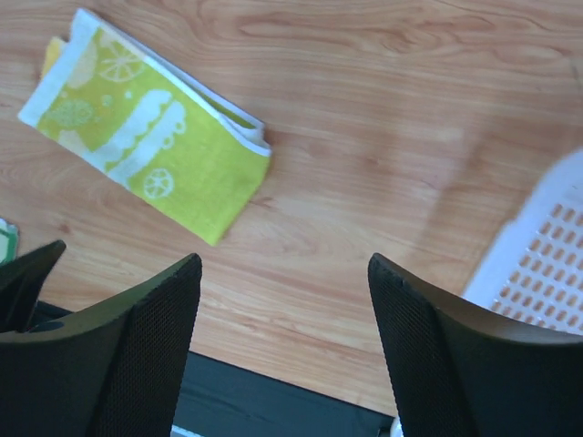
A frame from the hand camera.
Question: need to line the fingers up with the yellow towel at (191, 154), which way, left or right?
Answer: left

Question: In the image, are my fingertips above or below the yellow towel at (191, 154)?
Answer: below

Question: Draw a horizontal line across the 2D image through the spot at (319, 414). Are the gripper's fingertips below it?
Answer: no

